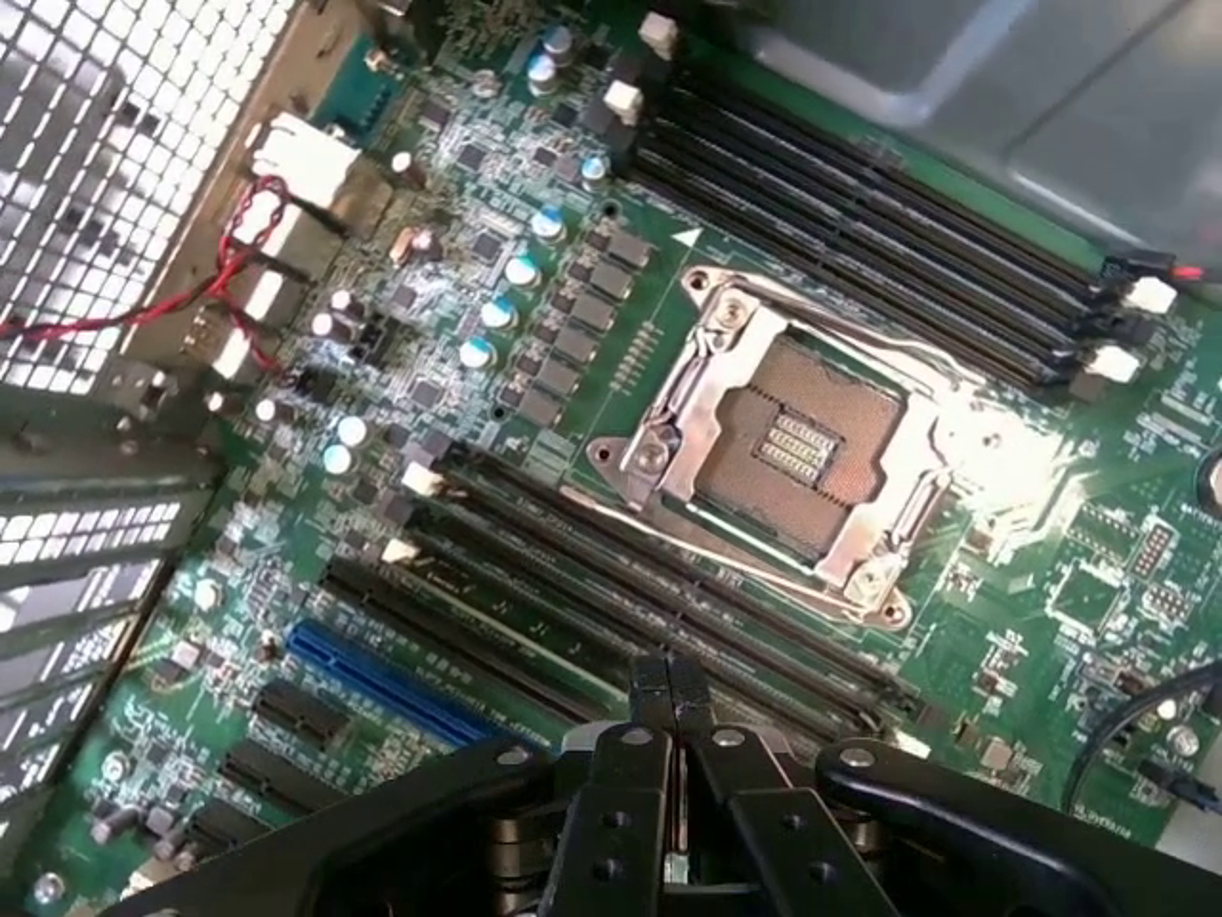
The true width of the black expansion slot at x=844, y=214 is 38 millimetres.
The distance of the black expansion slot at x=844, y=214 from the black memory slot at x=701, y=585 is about 112 millimetres.
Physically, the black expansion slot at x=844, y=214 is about 134 millimetres in length.
